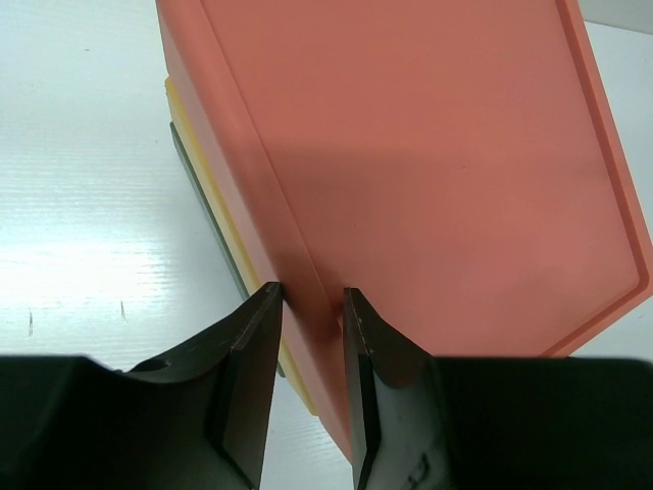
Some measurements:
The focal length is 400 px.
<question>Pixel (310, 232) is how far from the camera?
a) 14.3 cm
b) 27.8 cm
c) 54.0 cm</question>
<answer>a</answer>
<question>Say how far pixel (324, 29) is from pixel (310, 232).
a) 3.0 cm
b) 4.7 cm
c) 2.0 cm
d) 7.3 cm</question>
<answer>d</answer>
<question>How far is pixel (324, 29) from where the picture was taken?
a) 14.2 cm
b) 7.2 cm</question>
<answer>a</answer>
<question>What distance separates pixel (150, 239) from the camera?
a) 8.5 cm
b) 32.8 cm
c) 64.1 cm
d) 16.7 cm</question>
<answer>b</answer>
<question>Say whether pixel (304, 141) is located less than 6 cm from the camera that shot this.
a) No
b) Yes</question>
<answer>a</answer>
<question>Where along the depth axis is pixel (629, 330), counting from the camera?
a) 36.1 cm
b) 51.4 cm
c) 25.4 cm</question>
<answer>b</answer>
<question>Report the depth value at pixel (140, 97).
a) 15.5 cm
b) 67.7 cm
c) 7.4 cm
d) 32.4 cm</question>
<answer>d</answer>
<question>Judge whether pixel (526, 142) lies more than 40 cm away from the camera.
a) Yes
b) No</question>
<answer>b</answer>
